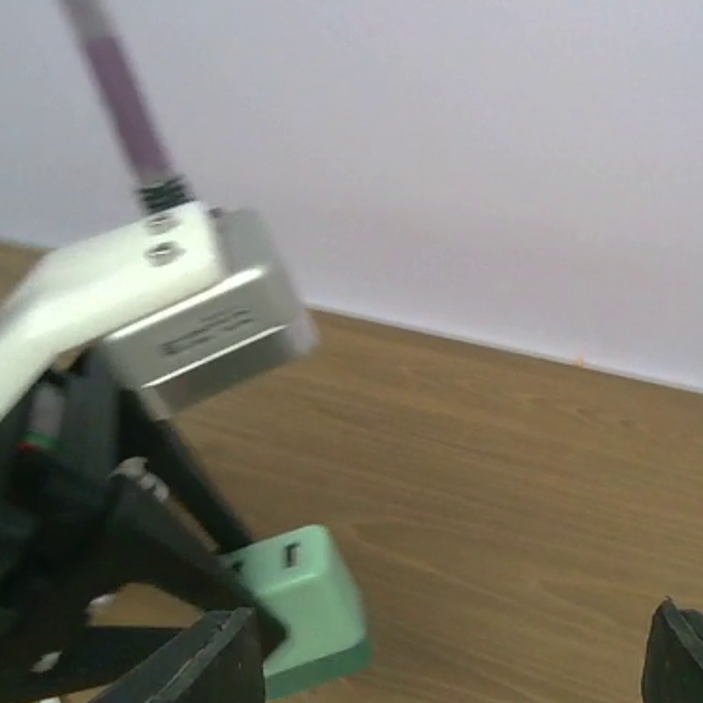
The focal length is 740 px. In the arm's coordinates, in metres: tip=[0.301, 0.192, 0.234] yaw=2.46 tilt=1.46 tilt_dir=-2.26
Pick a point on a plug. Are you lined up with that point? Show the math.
Plug: at (299, 606)
Where the gripper would land if lowered straight down: below the image
Offset right in the image: about -0.043 m
Offset up in the image: about 0.088 m
Image right, in the arm's axes = (cos(yaw), sin(yaw)) = (cos(2.46), sin(2.46)) = (-0.777, 0.630)
Image up, in the arm's axes = (-sin(yaw), cos(yaw)) = (-0.630, -0.777)
Move = offset right * image right + offset up * image up = -0.043 * (-0.777, 0.630) + 0.088 * (-0.630, -0.777) = (-0.022, -0.095) m
New position = tip + move = (0.301, 0.192) + (-0.022, -0.095) = (0.279, 0.097) m
Distance to move = sqrt((-0.022)^2 + (-0.095)^2) = 0.098 m
Lined up (within 0.02 m)? 0.098 >= 0.02, so no
